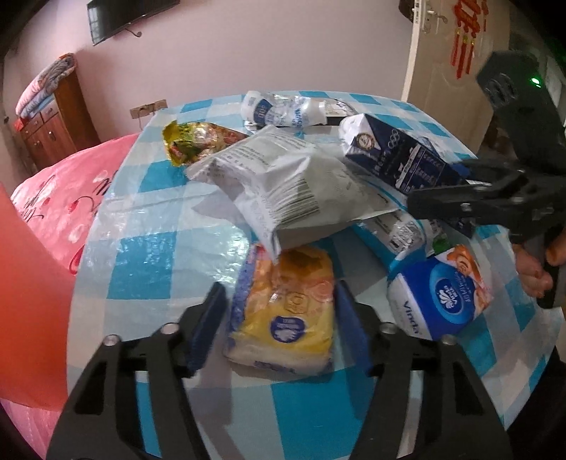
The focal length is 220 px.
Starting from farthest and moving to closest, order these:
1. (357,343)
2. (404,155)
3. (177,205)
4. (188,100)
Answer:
(188,100) → (177,205) → (404,155) → (357,343)

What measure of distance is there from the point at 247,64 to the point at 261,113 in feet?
4.073

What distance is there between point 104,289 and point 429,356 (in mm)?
197

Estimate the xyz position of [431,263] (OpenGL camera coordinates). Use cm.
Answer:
(9.3, -2.0, -10.9)

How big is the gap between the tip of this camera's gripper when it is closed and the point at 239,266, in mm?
29

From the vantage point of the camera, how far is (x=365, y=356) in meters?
0.065

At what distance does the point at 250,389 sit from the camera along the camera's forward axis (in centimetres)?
9.0

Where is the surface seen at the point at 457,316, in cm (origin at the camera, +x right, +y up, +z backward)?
(10.1, -4.9, -8.6)

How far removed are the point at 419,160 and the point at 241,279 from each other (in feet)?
0.429

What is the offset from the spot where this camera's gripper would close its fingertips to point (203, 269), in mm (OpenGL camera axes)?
(-50, 10, -3)

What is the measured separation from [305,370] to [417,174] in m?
0.132

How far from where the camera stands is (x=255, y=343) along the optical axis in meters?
0.094

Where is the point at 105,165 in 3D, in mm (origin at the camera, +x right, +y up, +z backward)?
(-476, 180, -431)

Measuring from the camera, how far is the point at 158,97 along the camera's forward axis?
44.87 inches

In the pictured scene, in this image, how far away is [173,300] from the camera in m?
0.119

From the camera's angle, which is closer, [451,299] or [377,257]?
[451,299]

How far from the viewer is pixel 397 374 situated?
0.050 metres

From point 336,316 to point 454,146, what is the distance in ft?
1.274

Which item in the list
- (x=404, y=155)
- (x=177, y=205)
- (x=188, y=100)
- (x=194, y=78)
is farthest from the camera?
(x=188, y=100)

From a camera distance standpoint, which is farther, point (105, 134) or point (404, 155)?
point (105, 134)

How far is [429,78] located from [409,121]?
872 millimetres

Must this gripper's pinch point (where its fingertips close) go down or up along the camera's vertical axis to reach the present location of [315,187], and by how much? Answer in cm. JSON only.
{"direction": "up", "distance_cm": 5.8}

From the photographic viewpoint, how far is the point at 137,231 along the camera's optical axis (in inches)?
5.97

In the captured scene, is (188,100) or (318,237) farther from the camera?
(188,100)

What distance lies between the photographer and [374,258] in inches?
5.50

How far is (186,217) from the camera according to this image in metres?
0.161

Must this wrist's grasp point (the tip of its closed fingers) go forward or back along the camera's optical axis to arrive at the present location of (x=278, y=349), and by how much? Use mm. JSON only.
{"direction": "back", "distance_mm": 38}
